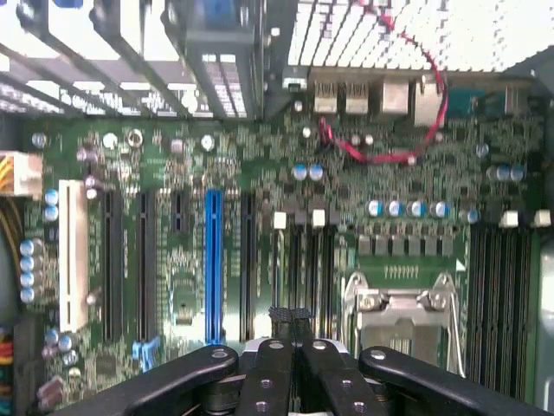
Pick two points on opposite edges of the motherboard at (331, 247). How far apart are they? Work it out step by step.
Actual span ~ 30.5 cm
Edges: (42, 252), (535, 244)
Span in the image = sqrt((535 - 42)**2 + (252 - 244)**2) = 493 px
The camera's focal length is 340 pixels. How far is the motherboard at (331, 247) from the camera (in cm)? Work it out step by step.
Distance = focal length * actual span / span in the image = 340 * 30.5 / 493 = 21.0 cm
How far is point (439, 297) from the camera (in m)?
0.209
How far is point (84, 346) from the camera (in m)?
0.207
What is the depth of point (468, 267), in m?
0.215
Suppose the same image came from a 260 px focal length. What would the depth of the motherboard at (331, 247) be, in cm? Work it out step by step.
Distance = focal length * actual span / span in the image = 260 * 30.5 / 493 = 16.1 cm
